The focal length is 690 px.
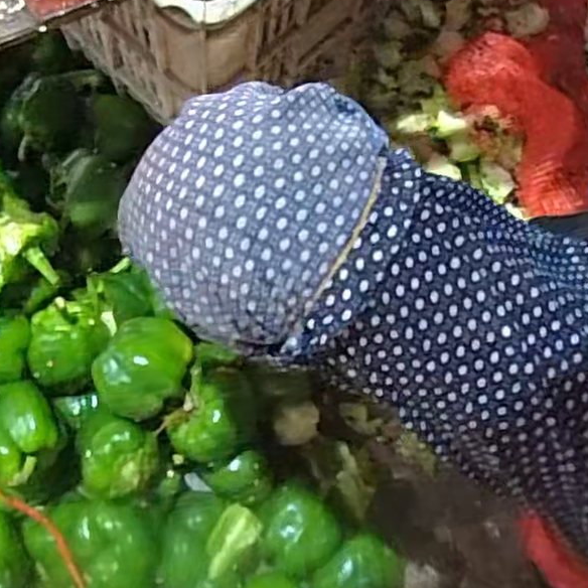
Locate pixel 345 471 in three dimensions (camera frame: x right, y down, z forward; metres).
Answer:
(0.043, 0.150, 0.666)

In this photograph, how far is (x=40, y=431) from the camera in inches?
21.54

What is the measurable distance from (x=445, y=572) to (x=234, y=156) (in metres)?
0.525

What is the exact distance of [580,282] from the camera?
366 mm

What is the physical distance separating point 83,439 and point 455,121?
0.499m

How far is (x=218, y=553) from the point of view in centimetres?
58.3

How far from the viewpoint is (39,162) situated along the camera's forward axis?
0.695m

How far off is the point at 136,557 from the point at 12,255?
25.2 cm

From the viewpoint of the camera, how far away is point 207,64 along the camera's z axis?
515mm

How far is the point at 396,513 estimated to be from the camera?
2.215 feet

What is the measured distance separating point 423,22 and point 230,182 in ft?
2.044

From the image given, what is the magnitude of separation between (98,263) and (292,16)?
1.019 ft

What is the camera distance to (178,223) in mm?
269

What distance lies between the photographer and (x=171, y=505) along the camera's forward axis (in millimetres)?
589

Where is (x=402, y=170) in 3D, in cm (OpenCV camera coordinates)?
(4.6, -5.5, 29.6)

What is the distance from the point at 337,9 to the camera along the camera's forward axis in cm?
64.0

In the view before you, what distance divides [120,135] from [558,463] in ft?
1.605

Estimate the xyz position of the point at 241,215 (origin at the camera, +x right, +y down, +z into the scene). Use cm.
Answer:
(-2.1, -3.1, 26.0)
